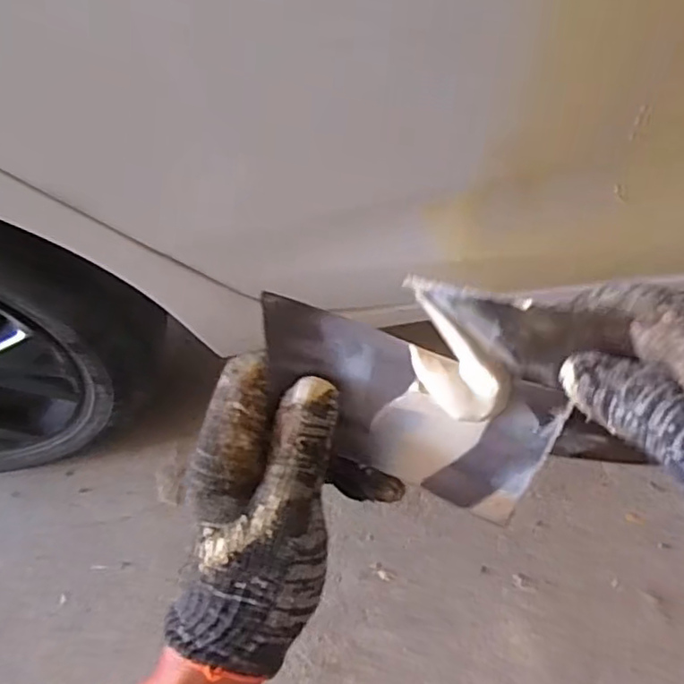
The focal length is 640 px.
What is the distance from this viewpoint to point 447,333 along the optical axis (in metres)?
0.244

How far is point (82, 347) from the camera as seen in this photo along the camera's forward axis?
0.643m

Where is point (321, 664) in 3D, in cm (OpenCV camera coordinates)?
(-2.3, 36.8, 73.4)

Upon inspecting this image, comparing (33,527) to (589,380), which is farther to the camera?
(33,527)

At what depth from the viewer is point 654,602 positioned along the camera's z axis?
733 mm

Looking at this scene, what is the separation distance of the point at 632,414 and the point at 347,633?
0.637 metres

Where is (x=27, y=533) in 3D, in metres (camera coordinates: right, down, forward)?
(-0.385, 0.234, 0.788)

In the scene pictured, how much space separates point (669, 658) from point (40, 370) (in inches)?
29.85

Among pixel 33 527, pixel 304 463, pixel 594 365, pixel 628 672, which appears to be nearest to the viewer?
pixel 594 365

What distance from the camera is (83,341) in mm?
629

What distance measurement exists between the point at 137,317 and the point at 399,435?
0.469 m

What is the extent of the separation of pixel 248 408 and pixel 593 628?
639mm

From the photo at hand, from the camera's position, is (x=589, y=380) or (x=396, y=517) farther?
(x=396, y=517)

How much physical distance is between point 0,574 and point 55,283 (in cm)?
38.4

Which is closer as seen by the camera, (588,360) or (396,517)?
(588,360)

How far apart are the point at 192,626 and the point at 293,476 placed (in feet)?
0.229

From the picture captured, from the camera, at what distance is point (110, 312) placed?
64.6 centimetres

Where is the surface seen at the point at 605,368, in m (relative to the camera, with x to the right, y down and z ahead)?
(0.090, 0.009, 0.219)

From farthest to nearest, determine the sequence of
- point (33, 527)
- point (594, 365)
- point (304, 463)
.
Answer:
1. point (33, 527)
2. point (304, 463)
3. point (594, 365)

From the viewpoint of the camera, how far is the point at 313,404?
274mm

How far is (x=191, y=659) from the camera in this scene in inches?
9.87

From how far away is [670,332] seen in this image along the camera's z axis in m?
0.197

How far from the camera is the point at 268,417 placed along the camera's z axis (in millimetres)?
278
